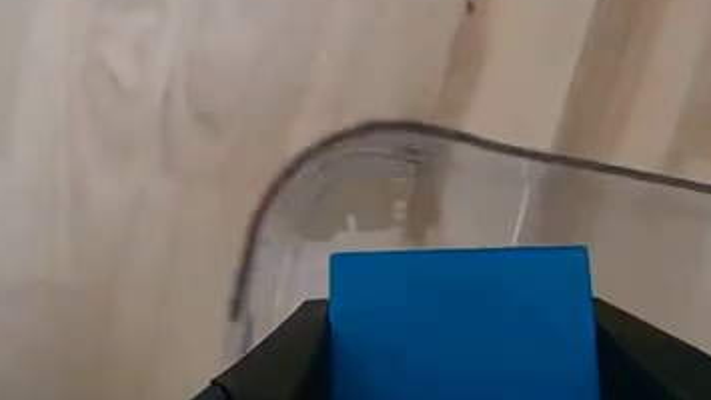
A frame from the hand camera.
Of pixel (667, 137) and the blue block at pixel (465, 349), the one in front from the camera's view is the blue block at pixel (465, 349).
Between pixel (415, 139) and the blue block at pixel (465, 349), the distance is 6.1 inches.
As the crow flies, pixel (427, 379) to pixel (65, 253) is 7.1 inches.
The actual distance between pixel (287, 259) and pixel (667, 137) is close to 6.0 inches.
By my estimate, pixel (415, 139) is 9.3 inches from the camera.
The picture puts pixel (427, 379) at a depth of 3.5 inches.
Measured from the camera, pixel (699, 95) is 9.7 inches away.
